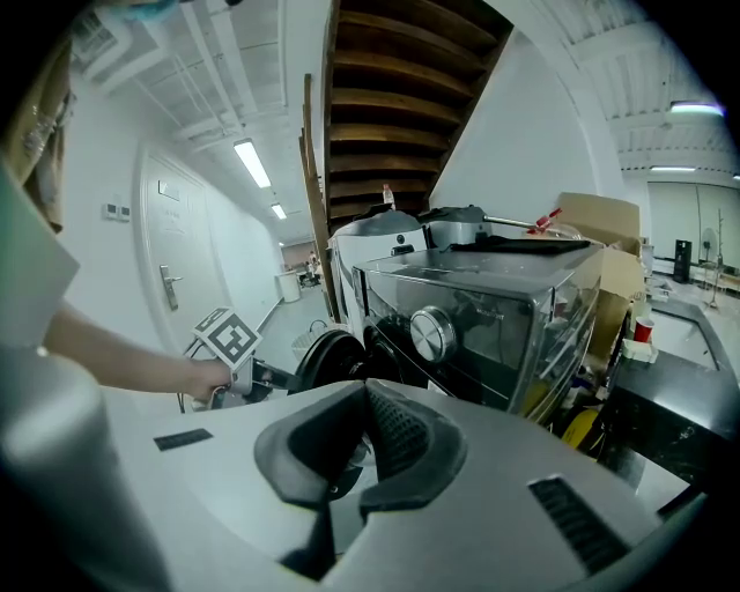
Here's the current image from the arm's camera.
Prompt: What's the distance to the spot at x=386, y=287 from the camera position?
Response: I'd estimate 32.2 centimetres.

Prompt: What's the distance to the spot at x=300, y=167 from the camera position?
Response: I'd estimate 241.2 centimetres.

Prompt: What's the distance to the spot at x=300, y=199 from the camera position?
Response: I'd estimate 370.3 centimetres.

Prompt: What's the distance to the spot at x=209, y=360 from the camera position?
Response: I'd estimate 19.4 centimetres.

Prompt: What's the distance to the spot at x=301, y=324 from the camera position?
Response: I'd estimate 248.7 centimetres.

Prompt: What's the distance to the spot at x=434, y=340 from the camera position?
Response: I'd estimate 18.2 centimetres.

